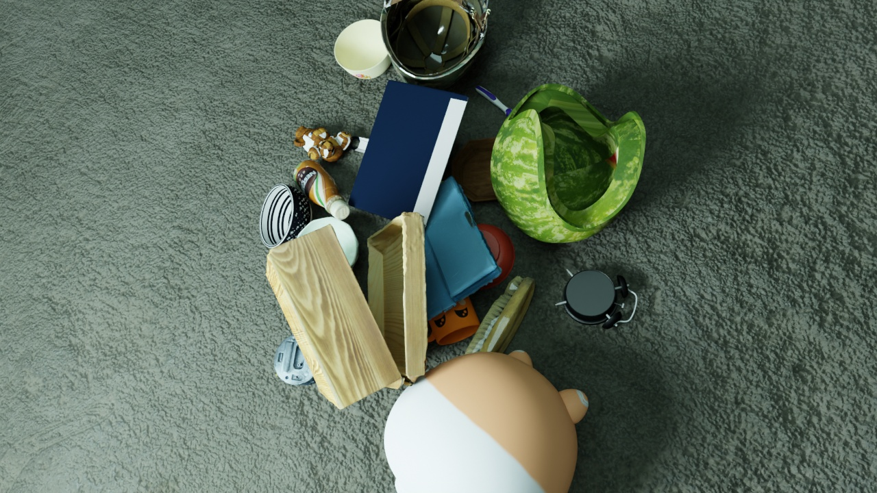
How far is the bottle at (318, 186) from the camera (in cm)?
116.1
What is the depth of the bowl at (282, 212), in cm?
117.5
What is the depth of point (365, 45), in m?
1.217
